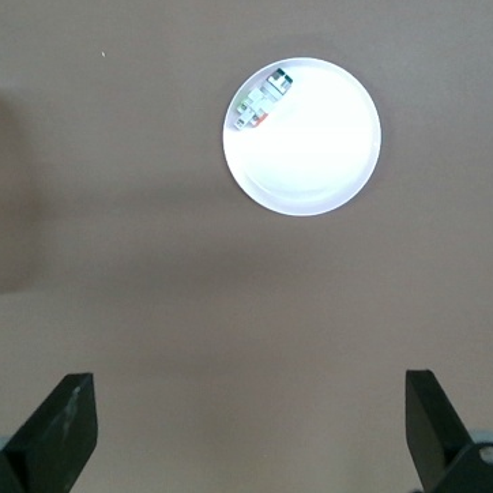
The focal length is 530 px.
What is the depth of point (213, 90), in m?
0.63
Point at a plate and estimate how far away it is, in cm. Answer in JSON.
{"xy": [311, 154], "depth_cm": 63.0}
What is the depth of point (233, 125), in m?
0.62
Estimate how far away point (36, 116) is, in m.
0.64
